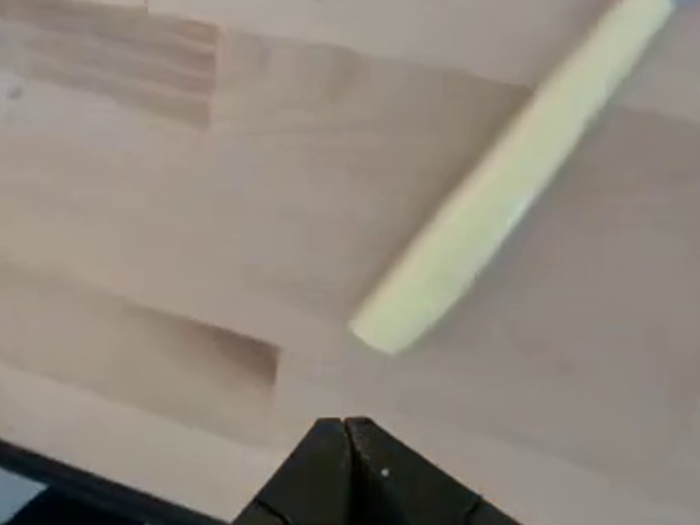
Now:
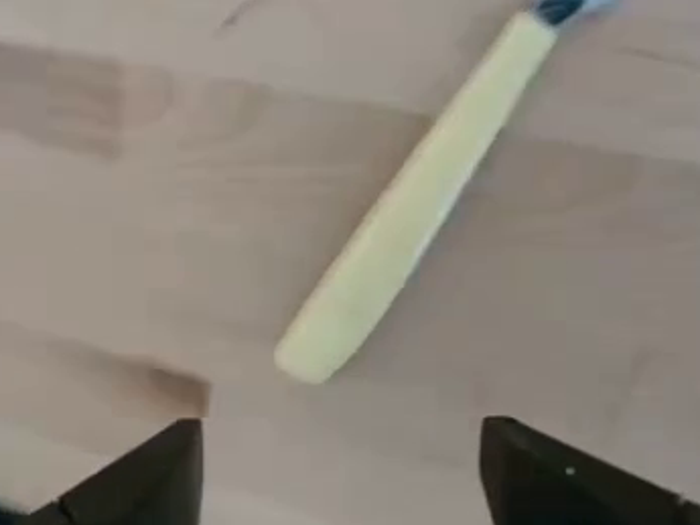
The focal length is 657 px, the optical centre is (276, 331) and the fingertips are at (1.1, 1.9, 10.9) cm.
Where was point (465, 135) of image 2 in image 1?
[567, 110]
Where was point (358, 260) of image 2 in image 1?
[441, 237]
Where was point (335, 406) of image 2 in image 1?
[410, 376]
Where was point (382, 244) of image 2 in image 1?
[467, 222]
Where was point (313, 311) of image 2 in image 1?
[393, 285]
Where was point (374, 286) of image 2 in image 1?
[456, 264]
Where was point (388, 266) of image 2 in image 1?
[472, 244]
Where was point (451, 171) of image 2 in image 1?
[548, 147]
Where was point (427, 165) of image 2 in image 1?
[522, 140]
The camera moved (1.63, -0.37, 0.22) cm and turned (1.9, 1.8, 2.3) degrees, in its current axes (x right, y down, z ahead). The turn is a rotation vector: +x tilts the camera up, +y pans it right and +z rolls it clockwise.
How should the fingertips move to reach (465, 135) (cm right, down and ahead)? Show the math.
Same point in image 1: (567, 110)
Lens distortion: small
Corrected for the turn = (567, 110) rotated by (-1.9, -1.8, -2.3) degrees = (531, 126)
Shift in x = 531 − 465 = 66 px
Pixels from centre = 531 − 276 = 255 px
Depth = (focal length × move right − pixels from centre × move ahead) ÷ shift = (657 × 1.63 − 255 × 0.22) ÷ 66 = (1070.91 − 56.1) ÷ 66 = 1014.81 ÷ 66 = 15.4 cm
Right of the camera = (x − centre x) × depth ÷ focal length = (465 − 276) × 15.4 ÷ 657 = 4.4 cm
Down from the camera = (y − centre y) × depth ÷ focal length = (135 − 331) × 15.4 ÷ 657 = -4.6 cm
From the fingertips = (right, down, depth) − fingertips = (4.4, -4.6, 15.4) − (1.1, 1.9, 10.9) = (3.3, -6.5, 4.5) cm
Between the fingers? no
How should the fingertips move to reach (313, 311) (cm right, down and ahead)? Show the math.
Same point in image 1: (393, 285)
Lens distortion: small
Corrected for the turn = (393, 285) rotated by (-1.9, -1.8, -2.3) degrees = (370, 303)
Shift in x = 370 − 313 = 57 px
Pixels from centre = 370 − 276 = 94 px
Depth = (focal length × move right − pixels from centre × move ahead) ÷ shift = (657 × 1.63 − 94 × 0.22) ÷ 57 = (1070.91 − 20.68) ÷ 57 = 1050.23 ÷ 57 = 18.4 cm
Right of the camera = (x − centre x) × depth ÷ focal length = (313 − 276) × 18.4 ÷ 657 = 1.0 cm
Down from the camera = (y − centre y) × depth ÷ focal length = (311 − 331) × 18.4 ÷ 657 = -0.6 cm
From the fingertips = (right, down, depth) − fingertips = (1.0, -0.6, 18.4) − (1.1, 1.9, 10.9) = (-0.1, -2.5, 7.5) cm
Between the fingers? no
